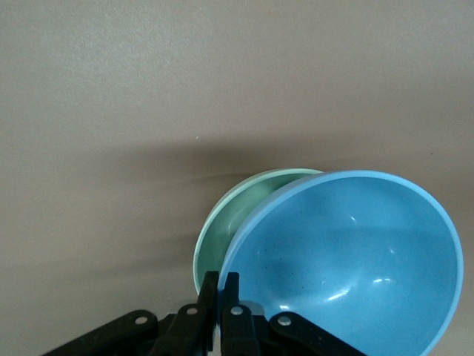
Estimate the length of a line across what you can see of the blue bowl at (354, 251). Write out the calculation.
Physical span: about 11.3 cm
Edges: (249, 216), (459, 294)
Span in the image = sqrt((459 - 249)^2 + (294 - 216)^2) = 224 px
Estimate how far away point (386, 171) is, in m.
0.26
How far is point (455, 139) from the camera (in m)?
0.26
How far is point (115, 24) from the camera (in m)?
0.19
